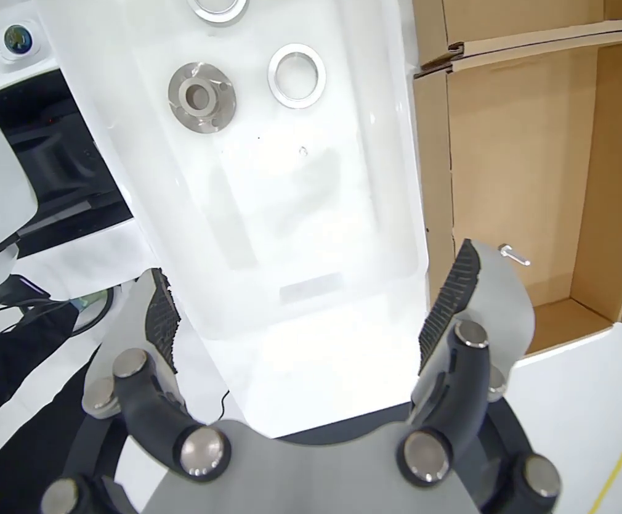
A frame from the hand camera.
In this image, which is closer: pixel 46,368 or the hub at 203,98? hub at 203,98
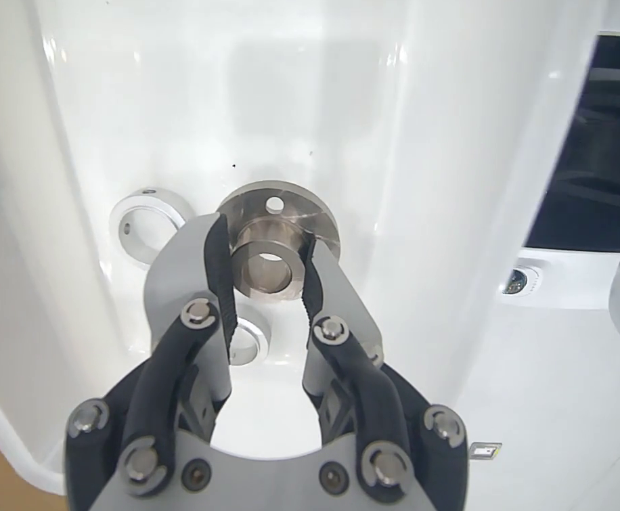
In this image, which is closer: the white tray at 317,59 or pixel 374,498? pixel 374,498
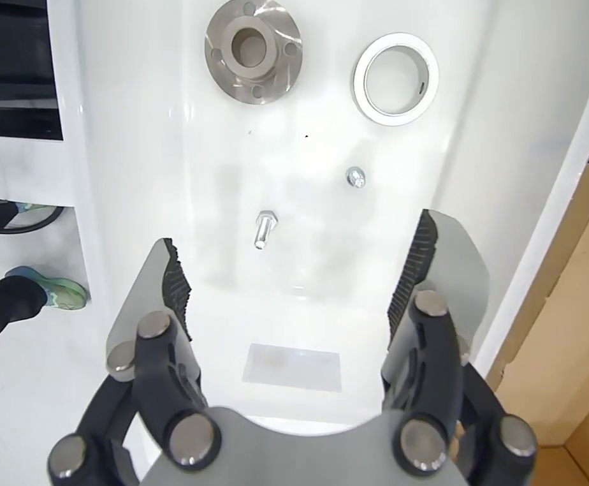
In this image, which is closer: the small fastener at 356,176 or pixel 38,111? small fastener at 356,176
